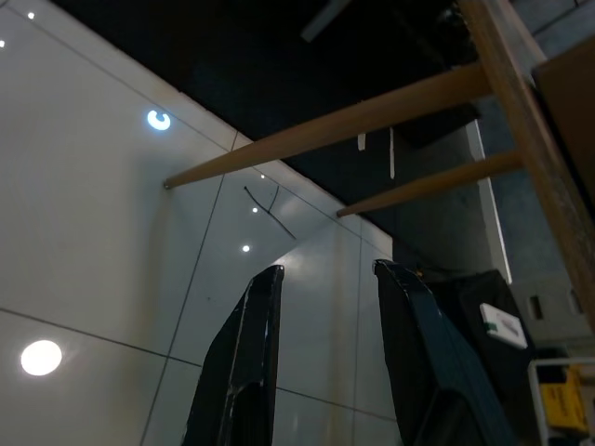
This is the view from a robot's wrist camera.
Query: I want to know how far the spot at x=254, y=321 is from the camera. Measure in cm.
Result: 8.3 cm
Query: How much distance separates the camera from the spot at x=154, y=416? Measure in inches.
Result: 28.5 in
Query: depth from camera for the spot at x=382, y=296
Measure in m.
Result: 0.104 m
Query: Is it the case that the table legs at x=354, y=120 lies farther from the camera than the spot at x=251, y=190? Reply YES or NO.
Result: NO
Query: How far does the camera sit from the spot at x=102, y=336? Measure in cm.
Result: 72.1 cm
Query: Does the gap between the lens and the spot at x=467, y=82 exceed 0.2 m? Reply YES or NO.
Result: YES
